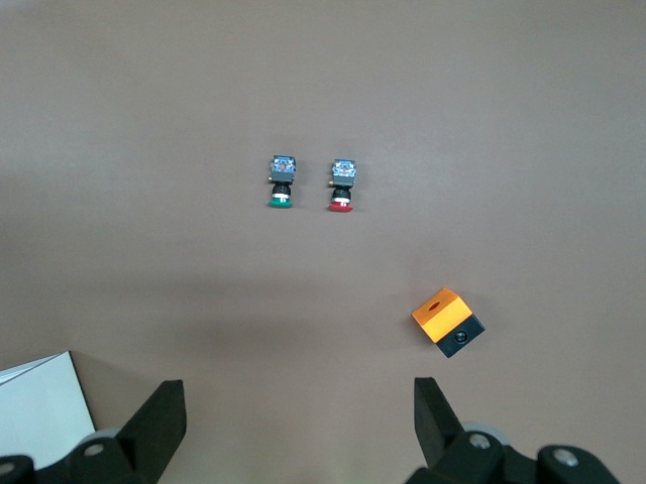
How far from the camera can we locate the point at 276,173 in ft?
2.004

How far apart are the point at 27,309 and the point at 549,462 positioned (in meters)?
0.806

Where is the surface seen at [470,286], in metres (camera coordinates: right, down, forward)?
(0.241, 0.072, 0.645)

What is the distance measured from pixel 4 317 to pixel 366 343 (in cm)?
62.4

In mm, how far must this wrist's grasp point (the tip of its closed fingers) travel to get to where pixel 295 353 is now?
516

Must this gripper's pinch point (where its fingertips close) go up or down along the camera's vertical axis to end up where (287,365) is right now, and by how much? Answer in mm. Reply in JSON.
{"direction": "down", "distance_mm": 148}

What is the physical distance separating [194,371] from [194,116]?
1.408 ft

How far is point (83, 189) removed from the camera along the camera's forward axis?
0.647 metres

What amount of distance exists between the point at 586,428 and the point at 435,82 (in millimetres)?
636

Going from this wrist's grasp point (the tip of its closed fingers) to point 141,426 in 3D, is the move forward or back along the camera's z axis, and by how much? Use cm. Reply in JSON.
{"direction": "back", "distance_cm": 4.7}

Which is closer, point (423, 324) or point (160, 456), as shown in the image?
point (160, 456)

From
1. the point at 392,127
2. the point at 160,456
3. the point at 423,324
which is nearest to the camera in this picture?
the point at 160,456

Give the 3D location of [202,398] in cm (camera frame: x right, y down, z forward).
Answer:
(-21.3, 26.9, 67.2)

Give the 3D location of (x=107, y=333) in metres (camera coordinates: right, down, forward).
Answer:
(-0.374, 0.154, 0.665)

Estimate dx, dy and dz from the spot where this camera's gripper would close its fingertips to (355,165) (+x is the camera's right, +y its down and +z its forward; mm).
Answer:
(58, -181, 448)

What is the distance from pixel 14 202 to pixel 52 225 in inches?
2.92

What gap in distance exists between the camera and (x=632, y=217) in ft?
2.065

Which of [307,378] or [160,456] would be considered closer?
[160,456]

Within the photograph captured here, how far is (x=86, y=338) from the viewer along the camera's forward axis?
0.667 metres

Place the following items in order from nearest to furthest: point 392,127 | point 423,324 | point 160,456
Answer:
point 160,456
point 423,324
point 392,127

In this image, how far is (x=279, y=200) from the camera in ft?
2.023

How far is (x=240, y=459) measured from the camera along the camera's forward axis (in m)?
0.681

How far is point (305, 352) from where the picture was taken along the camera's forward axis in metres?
0.662

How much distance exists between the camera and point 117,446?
107 millimetres

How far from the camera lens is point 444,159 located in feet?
2.068

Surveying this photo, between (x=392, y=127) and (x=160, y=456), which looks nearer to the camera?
(x=160, y=456)
